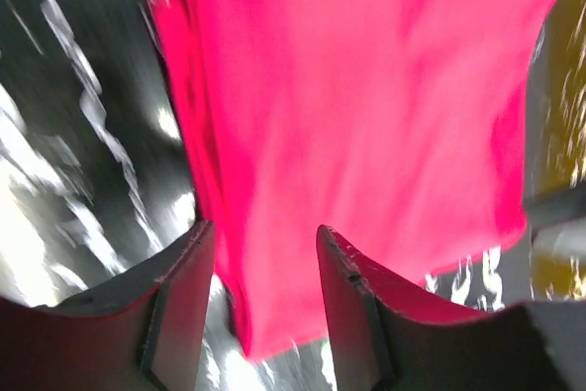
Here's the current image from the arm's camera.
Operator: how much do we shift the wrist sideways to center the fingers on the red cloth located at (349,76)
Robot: 4.4 centimetres to the right
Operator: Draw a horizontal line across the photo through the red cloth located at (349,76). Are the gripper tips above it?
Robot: no
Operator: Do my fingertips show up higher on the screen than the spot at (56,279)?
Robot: yes
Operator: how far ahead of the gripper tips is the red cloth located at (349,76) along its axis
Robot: 9.8 centimetres
